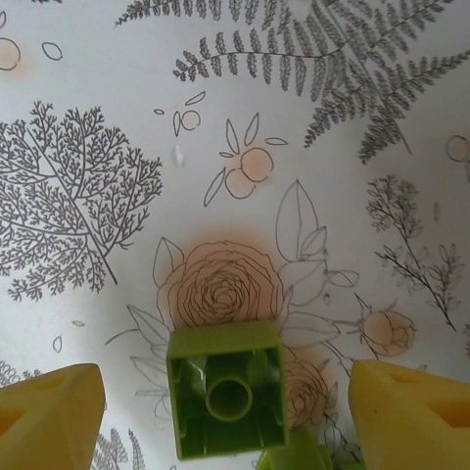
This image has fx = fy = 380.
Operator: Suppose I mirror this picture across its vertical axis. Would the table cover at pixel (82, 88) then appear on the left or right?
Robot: Right
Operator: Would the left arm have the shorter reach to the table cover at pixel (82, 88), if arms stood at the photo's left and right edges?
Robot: Yes
